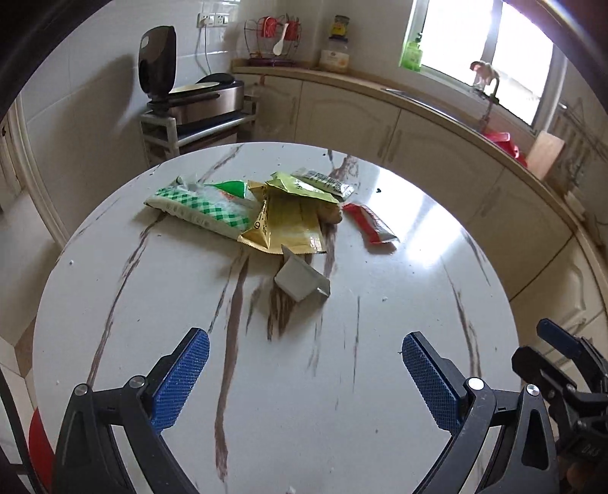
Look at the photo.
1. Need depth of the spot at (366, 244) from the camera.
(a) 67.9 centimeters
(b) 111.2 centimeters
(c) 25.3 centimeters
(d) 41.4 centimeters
c
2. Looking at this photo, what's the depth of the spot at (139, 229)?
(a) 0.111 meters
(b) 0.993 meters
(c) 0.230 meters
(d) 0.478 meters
c
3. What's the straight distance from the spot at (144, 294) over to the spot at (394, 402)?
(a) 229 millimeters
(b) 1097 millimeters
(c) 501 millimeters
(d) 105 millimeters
a
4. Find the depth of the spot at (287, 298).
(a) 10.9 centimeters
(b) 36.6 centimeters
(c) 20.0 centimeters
c
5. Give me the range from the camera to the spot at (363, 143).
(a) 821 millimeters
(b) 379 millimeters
a
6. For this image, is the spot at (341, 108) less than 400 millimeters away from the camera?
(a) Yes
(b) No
b
